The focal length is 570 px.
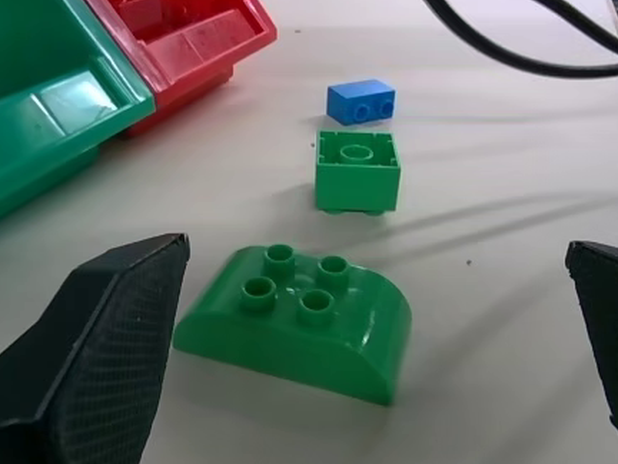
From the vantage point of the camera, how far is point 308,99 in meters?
0.320

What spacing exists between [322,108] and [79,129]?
0.141 metres

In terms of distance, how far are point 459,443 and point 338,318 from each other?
4.2cm

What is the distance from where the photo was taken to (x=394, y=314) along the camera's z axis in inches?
6.08

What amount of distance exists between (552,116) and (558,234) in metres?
0.118

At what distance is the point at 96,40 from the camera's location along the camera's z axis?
0.225 m

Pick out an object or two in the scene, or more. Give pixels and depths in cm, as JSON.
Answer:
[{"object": "small blue block", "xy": [359, 99], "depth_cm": 28.4}, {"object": "rounded green block", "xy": [296, 322], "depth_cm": 14.5}, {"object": "square green block", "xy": [356, 169], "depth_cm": 20.8}]

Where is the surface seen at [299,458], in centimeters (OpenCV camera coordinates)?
(-0.2, 5.3, 13.2)

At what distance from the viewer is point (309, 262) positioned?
164 mm

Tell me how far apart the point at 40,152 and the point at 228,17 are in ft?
0.496

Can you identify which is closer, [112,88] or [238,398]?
[238,398]

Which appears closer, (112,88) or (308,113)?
(112,88)

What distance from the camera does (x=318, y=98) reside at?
32.2 centimetres

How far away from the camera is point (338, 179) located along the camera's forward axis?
21.1cm

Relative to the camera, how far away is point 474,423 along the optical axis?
0.140 meters

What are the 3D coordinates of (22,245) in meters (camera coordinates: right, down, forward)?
(-0.100, 0.005, 0.201)

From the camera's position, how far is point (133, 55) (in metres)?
0.236

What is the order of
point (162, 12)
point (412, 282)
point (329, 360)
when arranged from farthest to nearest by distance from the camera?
point (162, 12)
point (412, 282)
point (329, 360)
